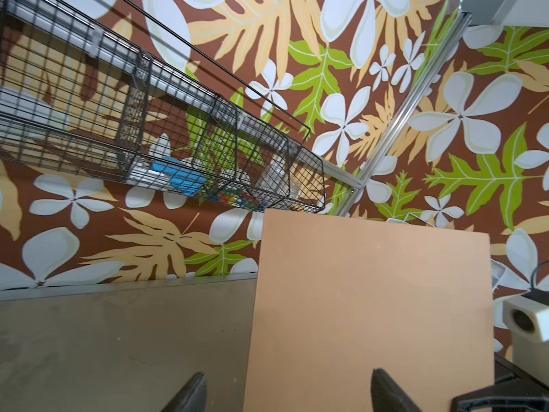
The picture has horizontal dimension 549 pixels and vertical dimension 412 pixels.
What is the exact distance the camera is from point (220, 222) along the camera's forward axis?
0.572m

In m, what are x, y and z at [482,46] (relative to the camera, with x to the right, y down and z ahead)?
(0.586, -0.420, 0.593)

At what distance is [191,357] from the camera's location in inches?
16.43

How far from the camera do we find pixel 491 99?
1.838ft

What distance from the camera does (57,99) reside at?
0.311m

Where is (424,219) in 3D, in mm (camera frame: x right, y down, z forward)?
(442, 37, 638)

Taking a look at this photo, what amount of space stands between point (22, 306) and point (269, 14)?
55.5 centimetres

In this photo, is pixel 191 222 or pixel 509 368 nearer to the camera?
pixel 509 368

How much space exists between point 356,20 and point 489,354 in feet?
1.828

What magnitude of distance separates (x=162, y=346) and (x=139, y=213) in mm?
224

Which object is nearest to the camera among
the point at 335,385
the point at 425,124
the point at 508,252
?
the point at 335,385

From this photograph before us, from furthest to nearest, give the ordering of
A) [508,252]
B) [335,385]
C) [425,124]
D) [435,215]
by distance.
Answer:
[425,124] > [435,215] > [508,252] > [335,385]

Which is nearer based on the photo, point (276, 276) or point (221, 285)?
point (276, 276)

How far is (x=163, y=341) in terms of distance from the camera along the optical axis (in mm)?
416

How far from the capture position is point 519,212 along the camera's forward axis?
1.608 ft

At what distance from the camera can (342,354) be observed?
0.198 meters

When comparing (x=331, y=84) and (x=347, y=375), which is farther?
(x=331, y=84)

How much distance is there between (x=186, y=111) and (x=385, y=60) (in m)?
0.507

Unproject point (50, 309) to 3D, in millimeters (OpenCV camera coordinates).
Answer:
(-335, 145, 379)

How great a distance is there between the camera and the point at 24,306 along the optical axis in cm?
36.7

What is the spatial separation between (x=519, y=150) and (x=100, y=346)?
0.921m

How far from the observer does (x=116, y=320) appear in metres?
0.409

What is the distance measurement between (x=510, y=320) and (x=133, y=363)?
1.623ft
